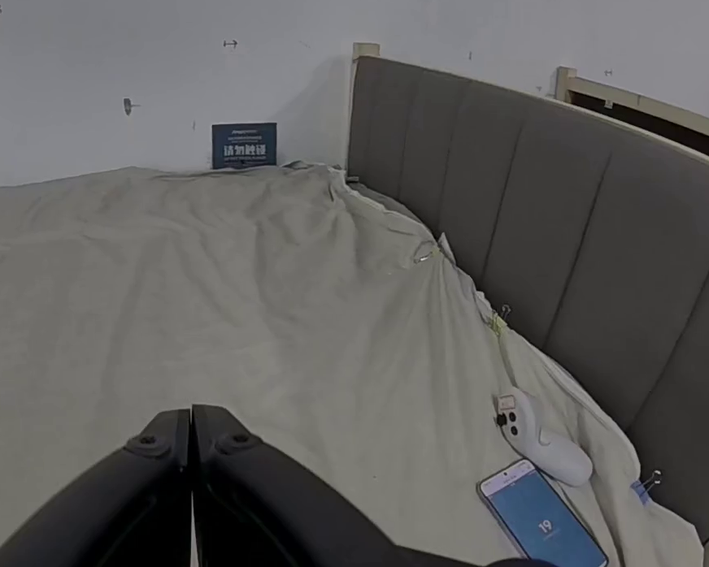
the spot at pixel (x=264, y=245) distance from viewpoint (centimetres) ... 77
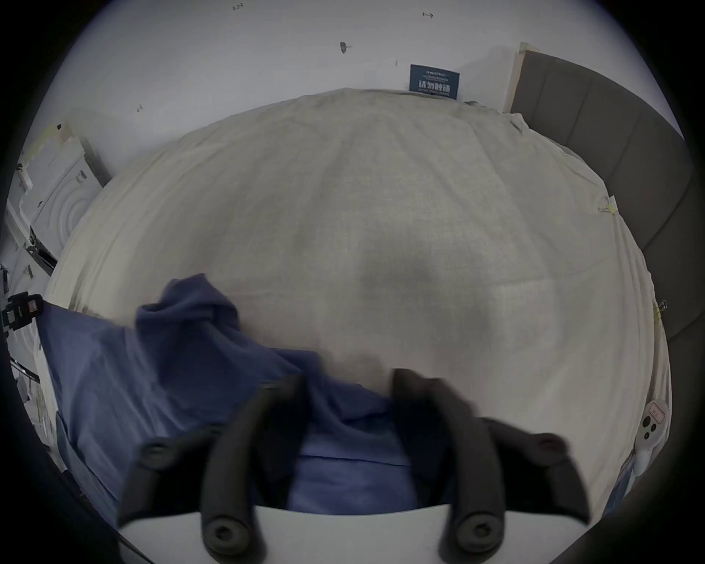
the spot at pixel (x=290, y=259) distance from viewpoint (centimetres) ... 15
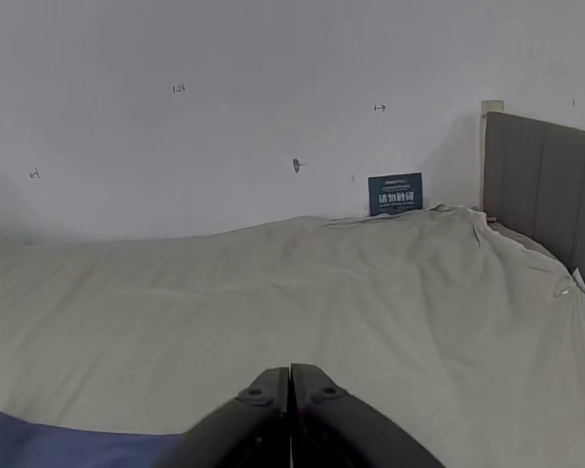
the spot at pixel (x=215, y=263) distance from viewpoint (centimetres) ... 94
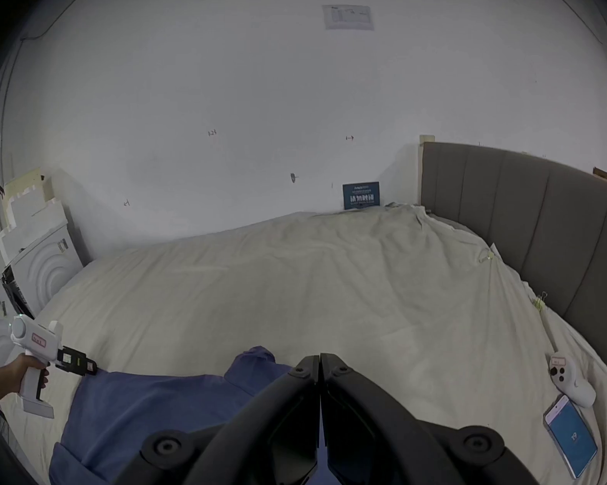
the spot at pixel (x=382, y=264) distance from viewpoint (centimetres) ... 51
